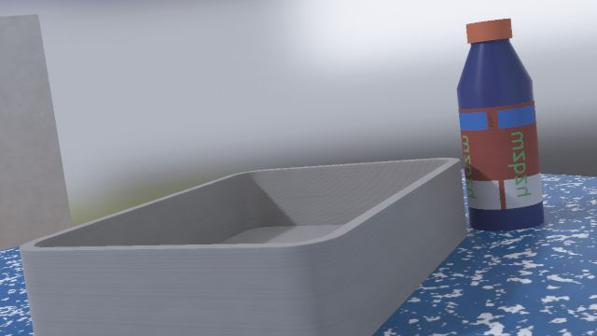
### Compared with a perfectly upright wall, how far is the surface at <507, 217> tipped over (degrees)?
0

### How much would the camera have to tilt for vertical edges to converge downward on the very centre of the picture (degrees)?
83

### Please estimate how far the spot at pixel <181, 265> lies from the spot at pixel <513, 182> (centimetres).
26

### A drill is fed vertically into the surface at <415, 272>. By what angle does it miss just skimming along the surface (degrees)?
0

